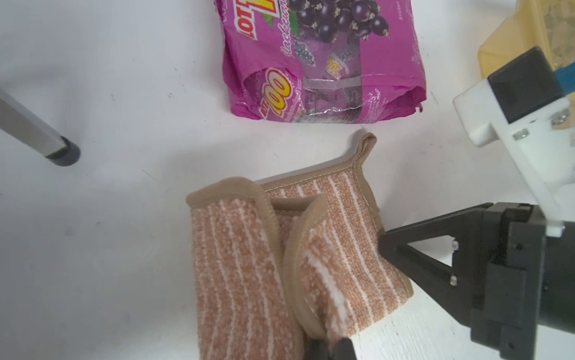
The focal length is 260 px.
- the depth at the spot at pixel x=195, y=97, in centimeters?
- It's roughly 21.4 centimeters from the lens.
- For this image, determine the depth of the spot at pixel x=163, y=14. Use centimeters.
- I'd say 22.5 centimeters.
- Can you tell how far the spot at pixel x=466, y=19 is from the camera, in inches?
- That's 13.1 inches.
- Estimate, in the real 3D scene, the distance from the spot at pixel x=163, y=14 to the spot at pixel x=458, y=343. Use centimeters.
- My estimate is 36.6 centimeters.
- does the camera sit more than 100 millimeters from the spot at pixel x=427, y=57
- yes
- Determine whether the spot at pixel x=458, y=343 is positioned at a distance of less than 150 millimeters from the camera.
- no
